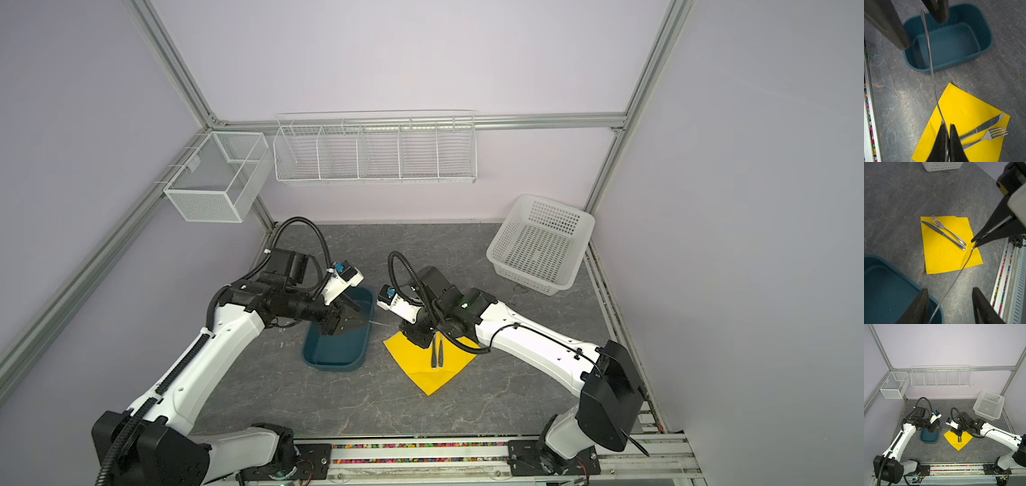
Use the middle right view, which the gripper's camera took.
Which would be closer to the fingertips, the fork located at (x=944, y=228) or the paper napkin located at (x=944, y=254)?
That would be the paper napkin.
